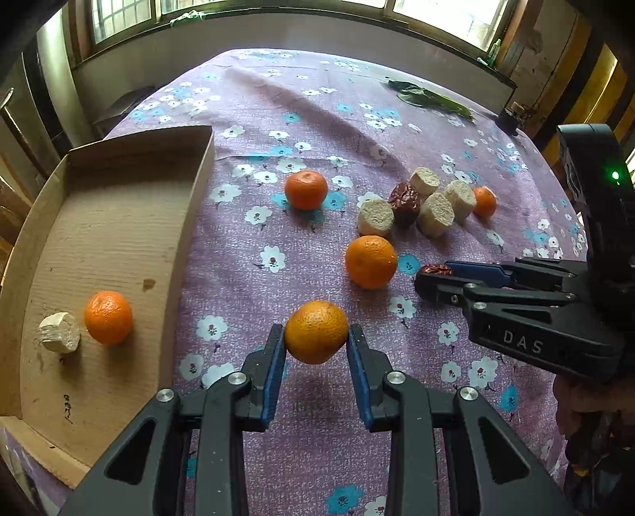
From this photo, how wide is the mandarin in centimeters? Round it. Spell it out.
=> Three centimetres
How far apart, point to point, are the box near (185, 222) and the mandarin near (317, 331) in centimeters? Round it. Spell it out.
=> Eleven centimetres
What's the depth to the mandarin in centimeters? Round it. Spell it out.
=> Eleven centimetres
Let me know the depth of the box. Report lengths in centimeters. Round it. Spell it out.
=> Fourteen centimetres
